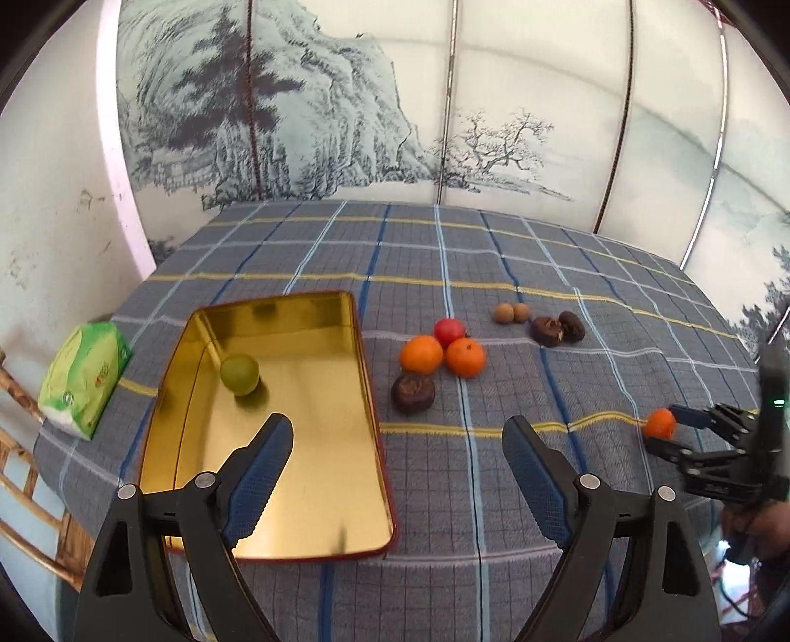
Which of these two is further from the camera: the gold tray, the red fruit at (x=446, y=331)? The farther one is the red fruit.
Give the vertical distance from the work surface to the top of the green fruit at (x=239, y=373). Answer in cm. Its top is 3.5 centimeters up.
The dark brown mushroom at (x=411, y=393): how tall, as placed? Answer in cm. It's 2.2 centimeters tall.
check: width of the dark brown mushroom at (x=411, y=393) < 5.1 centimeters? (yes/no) Yes.
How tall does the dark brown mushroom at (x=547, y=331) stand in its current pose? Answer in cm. It's 2.5 centimeters tall.
